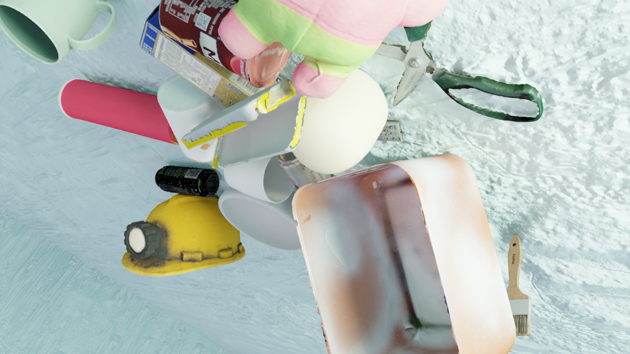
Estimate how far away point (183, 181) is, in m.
0.838
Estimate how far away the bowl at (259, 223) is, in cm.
80.4
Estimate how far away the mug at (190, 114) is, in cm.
63.2
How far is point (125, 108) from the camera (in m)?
0.682
